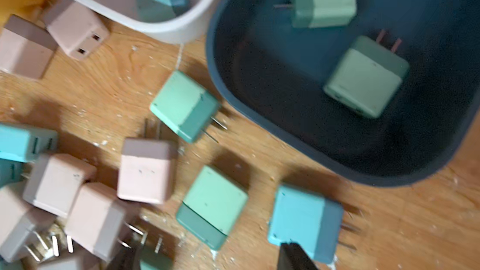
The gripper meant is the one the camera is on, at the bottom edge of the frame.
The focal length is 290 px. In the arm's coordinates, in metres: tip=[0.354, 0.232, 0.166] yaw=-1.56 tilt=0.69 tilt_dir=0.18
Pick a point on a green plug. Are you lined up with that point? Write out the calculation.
Green plug: at (213, 201)
Going straight down, the gripper lands at: (234, 206)
Error right in the picture ≈ -0.015 m
Error up in the picture ≈ 0.003 m
Picture right, in the arm's axes = (cos(yaw), sin(yaw)) = (cos(-1.56), sin(-1.56)) = (0.011, -1.000)
Picture up, in the arm's axes = (-sin(yaw), cos(yaw)) = (1.000, 0.011)
Move = error right × picture right + error up × picture up = -0.015 × (0.011, -1.000) + 0.003 × (1.000, 0.011) = (0.003, 0.015) m
Target = tip + move = (0.354, 0.232) + (0.003, 0.015) = (0.357, 0.247) m
Distance to move = √(0.003² + 0.015²) = 0.015 m
Lined up (within 0.02 m)? 0.015 < 0.02, so yes
